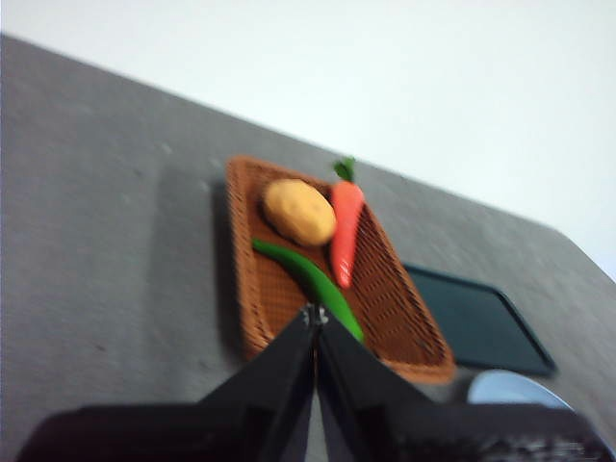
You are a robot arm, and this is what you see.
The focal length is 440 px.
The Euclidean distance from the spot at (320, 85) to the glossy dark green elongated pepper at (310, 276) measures 45.0 cm.
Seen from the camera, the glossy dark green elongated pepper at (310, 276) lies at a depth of 43.4 cm.
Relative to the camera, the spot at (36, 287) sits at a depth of 32.4 cm.
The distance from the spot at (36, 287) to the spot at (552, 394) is 52.6 cm.
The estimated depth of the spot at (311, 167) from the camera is 74.0 cm.
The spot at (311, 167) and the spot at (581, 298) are 57.2 cm apart.
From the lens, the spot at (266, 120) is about 78.6 cm away.
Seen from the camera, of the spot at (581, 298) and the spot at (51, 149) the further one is the spot at (581, 298).
